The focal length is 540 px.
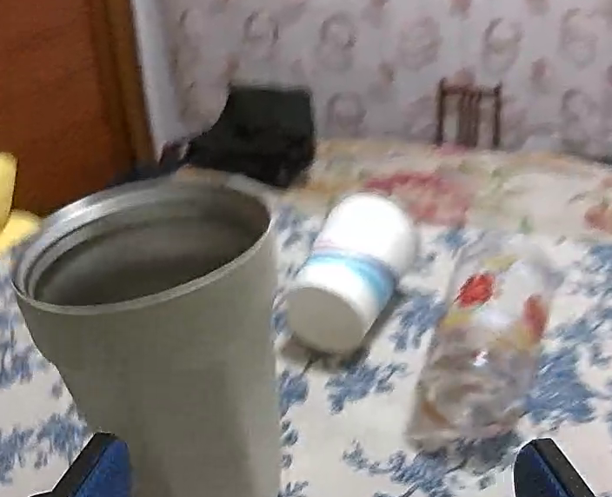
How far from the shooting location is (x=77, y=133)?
120.9 centimetres

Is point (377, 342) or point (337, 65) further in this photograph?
point (337, 65)

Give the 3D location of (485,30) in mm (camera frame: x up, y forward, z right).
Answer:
(839, 1838, 669)

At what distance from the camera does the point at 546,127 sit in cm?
193.7

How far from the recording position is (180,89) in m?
2.300

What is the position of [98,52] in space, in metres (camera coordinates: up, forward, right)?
(0.513, 1.246, -0.533)

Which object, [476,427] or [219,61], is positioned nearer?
[476,427]

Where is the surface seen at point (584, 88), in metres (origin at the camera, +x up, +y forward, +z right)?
(0.639, 1.800, 1.060)

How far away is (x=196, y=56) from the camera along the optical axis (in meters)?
2.205

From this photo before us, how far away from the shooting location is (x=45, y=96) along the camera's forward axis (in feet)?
3.563

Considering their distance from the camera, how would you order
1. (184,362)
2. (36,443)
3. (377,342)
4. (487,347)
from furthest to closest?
(377,342) → (36,443) → (487,347) → (184,362)

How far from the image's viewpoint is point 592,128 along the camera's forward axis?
6.067 ft

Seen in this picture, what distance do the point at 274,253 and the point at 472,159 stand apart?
4.293ft

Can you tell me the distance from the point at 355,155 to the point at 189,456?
52.15 inches

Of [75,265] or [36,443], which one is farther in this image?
[36,443]

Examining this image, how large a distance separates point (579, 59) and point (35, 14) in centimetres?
180.3

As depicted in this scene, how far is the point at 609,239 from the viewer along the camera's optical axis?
0.934 m

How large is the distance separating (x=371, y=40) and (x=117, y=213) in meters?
1.978

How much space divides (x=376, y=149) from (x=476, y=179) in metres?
0.335

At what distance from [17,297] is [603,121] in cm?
214.7

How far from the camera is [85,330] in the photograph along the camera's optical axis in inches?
5.38

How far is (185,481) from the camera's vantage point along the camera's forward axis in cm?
17.7

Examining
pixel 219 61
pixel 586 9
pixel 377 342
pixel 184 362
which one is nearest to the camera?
pixel 184 362
